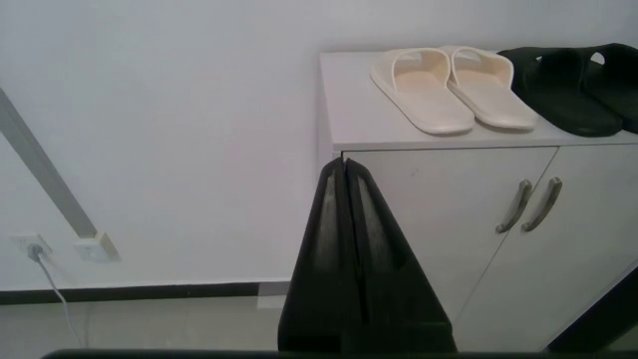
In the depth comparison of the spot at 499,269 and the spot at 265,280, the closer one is the spot at 499,269.
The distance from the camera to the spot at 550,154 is 34.3 cm.
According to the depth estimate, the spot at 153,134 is 58.5 cm from the camera.
